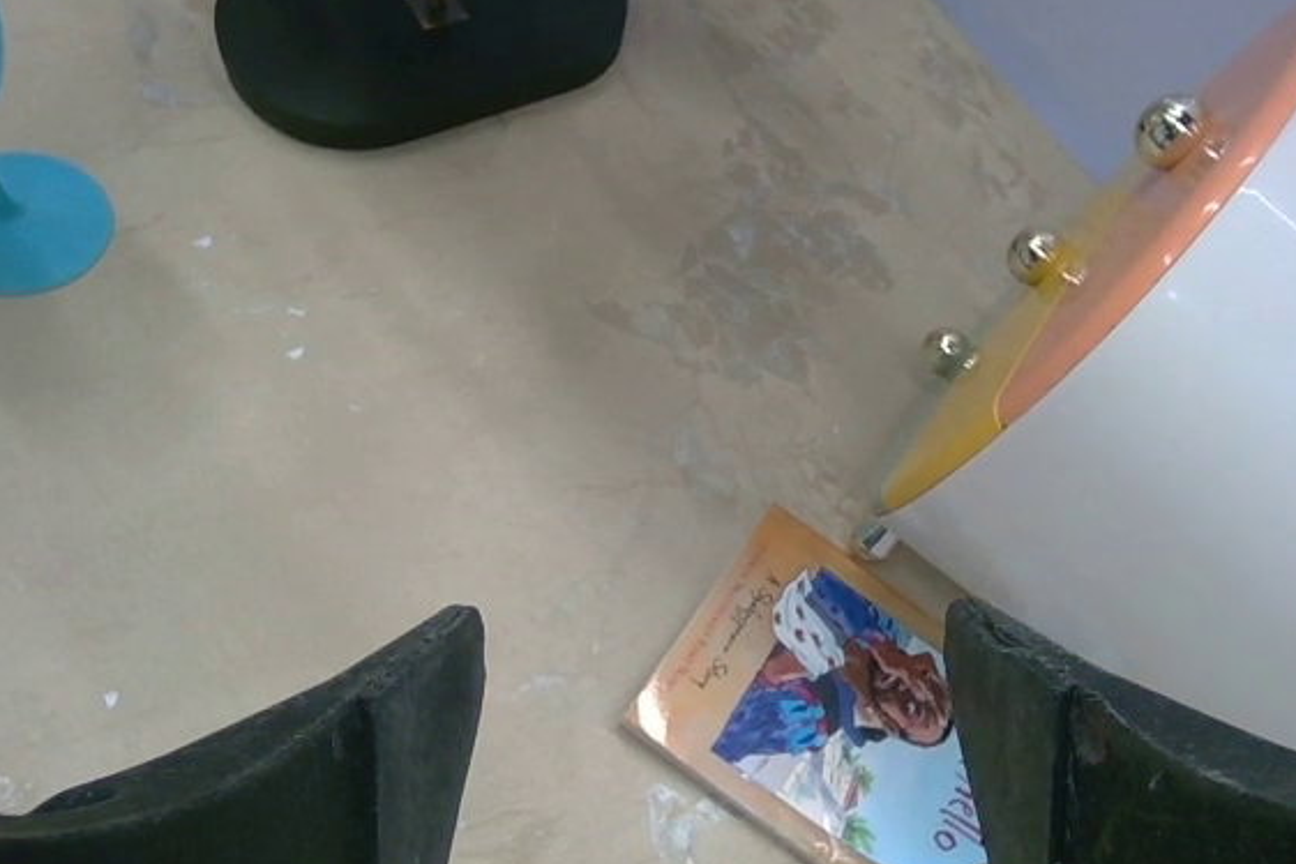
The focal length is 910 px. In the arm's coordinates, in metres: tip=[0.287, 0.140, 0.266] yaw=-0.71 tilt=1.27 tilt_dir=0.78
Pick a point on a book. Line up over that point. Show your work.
Book: at (796, 696)
Spot straight below the gripper: (560, 770)
Offset right in the picture ≈ 0.103 m
Offset up in the picture ≈ 0.033 m
Picture right, in the arm's axes = (cos(yaw), sin(yaw)) = (cos(-0.71), sin(-0.71)) = (0.758, -0.652)
Picture up, in the arm's axes = (-sin(yaw), cos(yaw)) = (0.652, 0.758)
Move = offset right * picture right + offset up * picture up = 0.103 * (0.758, -0.652) + 0.033 * (0.652, 0.758) = (0.100, -0.042) m
New position = tip + move = (0.287, 0.140) + (0.100, -0.042) = (0.387, 0.098) m
Distance to move = sqrt(0.100^2 + (-0.042)^2) = 0.108 m
Already lined up (within 0.02 m)? 0.108 >= 0.02, so no
